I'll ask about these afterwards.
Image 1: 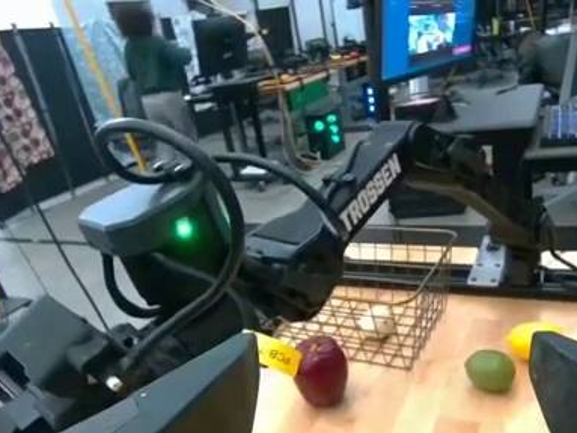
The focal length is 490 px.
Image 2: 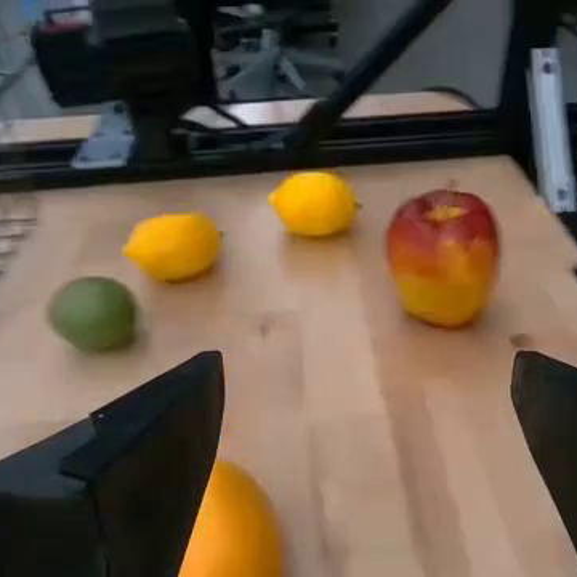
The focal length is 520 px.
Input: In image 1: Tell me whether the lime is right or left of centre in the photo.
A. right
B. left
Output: A
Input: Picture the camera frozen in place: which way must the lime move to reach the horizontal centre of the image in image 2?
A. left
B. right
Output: B
